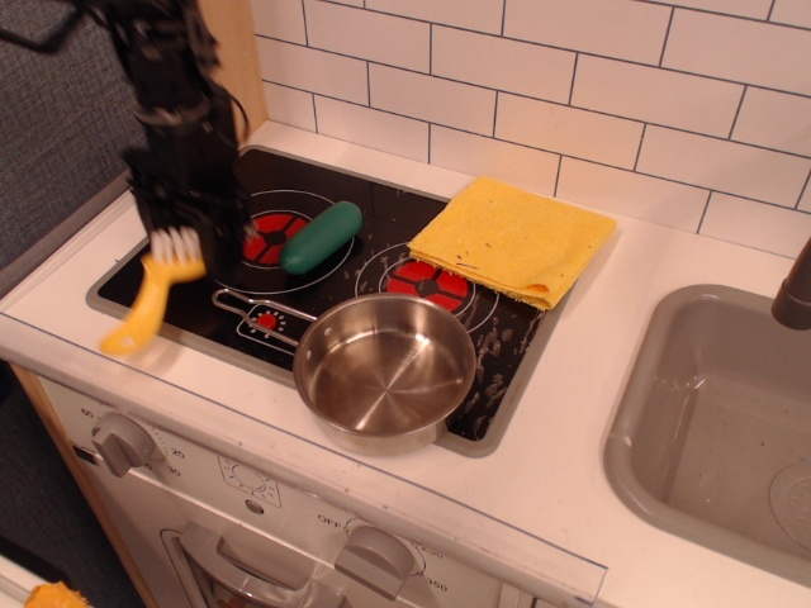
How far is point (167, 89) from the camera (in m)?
0.415
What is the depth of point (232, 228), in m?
0.455
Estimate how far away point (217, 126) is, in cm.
45.1
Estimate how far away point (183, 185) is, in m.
0.448
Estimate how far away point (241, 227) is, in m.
0.450
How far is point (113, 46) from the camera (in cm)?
40.5
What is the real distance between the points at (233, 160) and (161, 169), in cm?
4.4
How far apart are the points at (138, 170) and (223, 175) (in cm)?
6.7
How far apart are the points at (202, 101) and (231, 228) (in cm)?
7.3
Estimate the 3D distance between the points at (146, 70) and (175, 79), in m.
0.016
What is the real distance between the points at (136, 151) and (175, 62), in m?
0.094
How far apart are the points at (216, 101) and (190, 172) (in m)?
0.043
